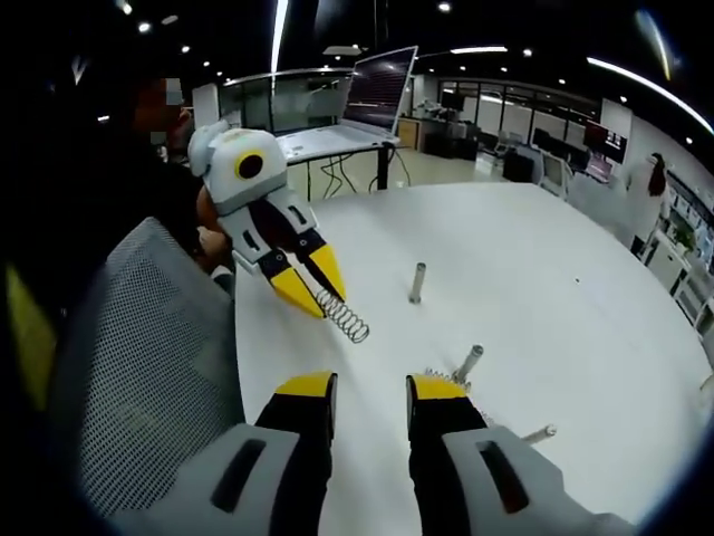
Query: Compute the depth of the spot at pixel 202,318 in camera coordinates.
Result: 22.9 cm.
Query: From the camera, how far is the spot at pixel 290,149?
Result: 46.0 cm.
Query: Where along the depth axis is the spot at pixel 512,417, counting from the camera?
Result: 17.6 cm.
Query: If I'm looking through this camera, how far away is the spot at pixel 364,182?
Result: 284.0 cm.
